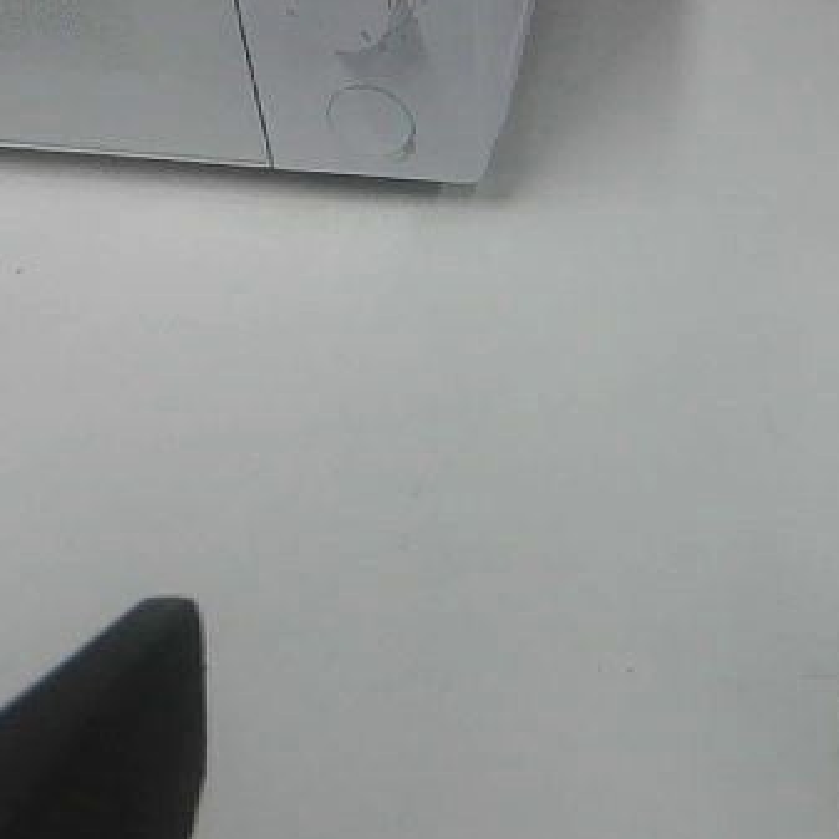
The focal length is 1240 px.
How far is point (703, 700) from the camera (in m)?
0.38
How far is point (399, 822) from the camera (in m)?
0.36
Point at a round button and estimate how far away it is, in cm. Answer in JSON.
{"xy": [369, 120], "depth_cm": 48.8}
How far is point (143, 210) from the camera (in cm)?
52.7
